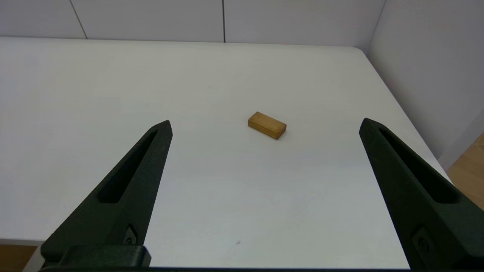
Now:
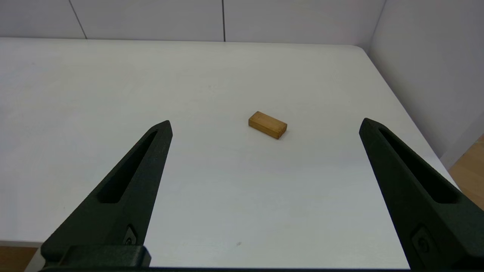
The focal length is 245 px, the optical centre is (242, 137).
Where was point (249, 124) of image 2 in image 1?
[249, 125]
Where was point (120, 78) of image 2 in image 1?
[120, 78]
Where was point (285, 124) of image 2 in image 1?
[284, 125]
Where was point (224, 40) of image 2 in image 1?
[224, 41]
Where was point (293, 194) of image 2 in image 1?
[293, 194]
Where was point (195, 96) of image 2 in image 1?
[195, 96]
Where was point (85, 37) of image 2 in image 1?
[86, 37]
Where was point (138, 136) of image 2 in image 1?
[138, 136]
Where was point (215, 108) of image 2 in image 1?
[215, 108]
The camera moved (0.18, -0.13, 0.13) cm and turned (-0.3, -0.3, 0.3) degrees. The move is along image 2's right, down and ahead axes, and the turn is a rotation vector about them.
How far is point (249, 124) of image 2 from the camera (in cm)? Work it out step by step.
Same point in image 1: (249, 125)
Lens distortion: small
Without the rotation = (249, 125) rotated by (0.3, 0.3, -0.3) degrees = (250, 124)
Shift in x = 250 - 249 = 1 px, too small to triangulate
Estimated depth ~ 41.7 cm
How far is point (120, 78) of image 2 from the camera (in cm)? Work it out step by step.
Same point in image 1: (120, 78)
Lens distortion: small
Without the rotation = (120, 78) rotated by (0.3, 0.3, -0.3) degrees = (121, 77)
Shift in x = 121 - 120 = 1 px, too small to triangulate
Estimated depth ~ 53.6 cm
